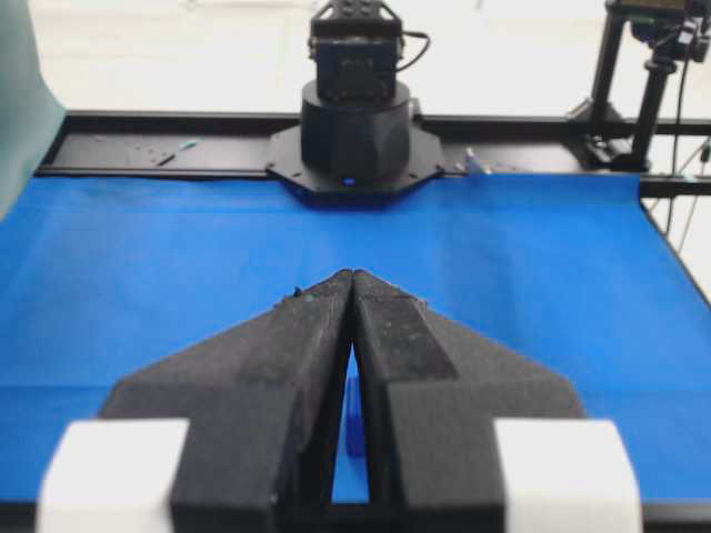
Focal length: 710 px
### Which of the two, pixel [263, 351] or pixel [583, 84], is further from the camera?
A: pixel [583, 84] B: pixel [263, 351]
A

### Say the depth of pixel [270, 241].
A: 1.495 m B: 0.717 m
B

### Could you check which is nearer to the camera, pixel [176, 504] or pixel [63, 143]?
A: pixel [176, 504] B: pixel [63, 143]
A

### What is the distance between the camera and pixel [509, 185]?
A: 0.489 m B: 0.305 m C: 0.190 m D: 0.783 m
D

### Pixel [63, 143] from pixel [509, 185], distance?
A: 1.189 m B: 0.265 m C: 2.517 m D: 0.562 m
D

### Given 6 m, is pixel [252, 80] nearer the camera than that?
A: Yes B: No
A

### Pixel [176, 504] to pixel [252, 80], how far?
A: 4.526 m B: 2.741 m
B

